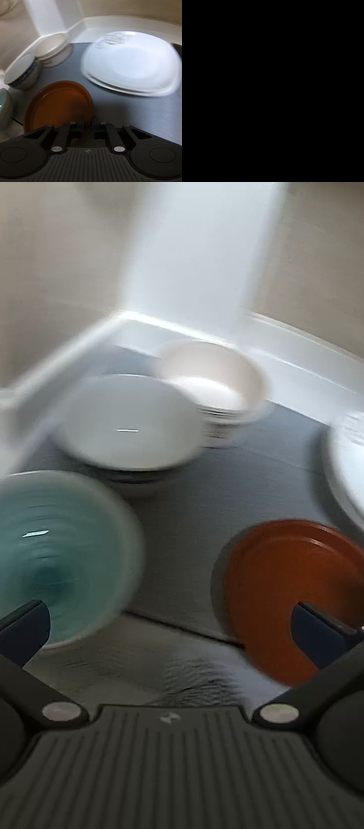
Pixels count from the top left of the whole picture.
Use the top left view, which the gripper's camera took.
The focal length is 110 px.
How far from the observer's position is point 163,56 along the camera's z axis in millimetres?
202

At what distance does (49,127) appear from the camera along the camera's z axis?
0.277ft

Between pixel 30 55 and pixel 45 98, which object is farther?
pixel 30 55

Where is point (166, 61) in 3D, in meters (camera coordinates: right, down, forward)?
(0.172, -0.068, 0.187)

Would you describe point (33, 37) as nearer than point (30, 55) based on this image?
No

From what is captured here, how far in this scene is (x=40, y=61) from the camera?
0.28 m

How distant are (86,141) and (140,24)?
436mm

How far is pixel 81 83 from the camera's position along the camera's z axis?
22.8 centimetres

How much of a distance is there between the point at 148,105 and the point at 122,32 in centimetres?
22.3

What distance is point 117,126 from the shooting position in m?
0.16

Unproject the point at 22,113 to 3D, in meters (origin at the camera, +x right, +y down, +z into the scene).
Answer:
(-0.171, 0.055, 0.220)

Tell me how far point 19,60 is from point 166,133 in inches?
16.66

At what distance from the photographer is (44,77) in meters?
0.28

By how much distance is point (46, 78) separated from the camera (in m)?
0.27

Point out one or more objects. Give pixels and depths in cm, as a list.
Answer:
- white plates (132, 69): 21.2 cm
- brown plate (58, 103): 18.0 cm

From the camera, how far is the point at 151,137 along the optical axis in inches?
2.57

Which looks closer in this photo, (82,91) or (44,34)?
(82,91)

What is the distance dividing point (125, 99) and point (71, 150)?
0.14 metres
